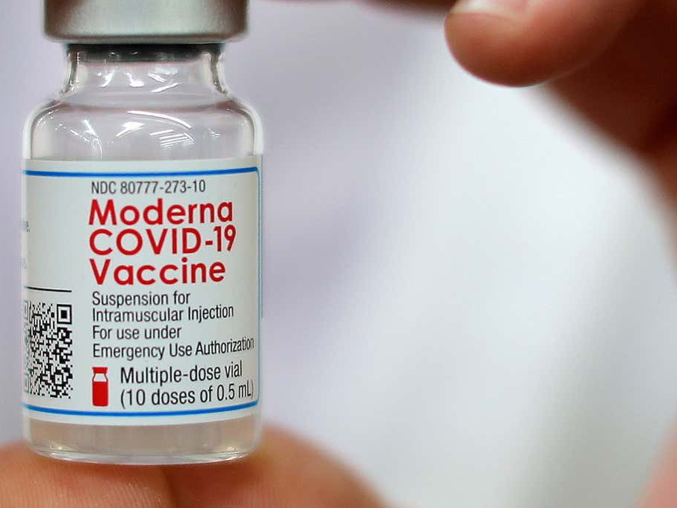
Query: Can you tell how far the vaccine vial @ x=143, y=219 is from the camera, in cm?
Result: It's roughly 15.9 centimetres from the lens.
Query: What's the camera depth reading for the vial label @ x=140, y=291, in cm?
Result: Roughly 16.0 centimetres.
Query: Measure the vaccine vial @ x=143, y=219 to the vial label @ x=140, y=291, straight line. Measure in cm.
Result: Somewhere around 0.7 centimetres.
